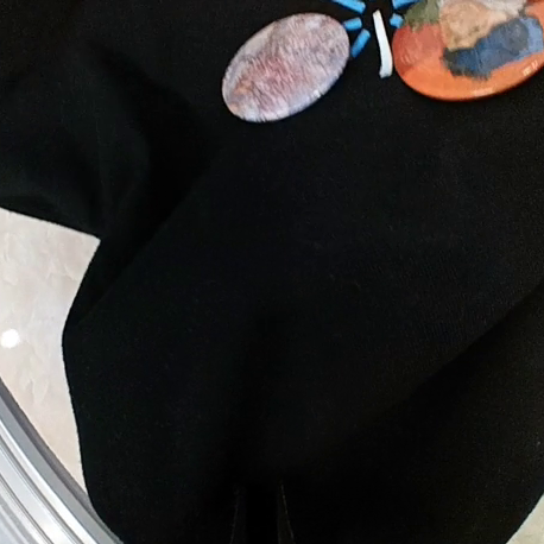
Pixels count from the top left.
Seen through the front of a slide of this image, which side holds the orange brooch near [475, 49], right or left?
right
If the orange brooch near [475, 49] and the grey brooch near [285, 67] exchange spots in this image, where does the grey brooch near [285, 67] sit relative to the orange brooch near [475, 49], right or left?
right
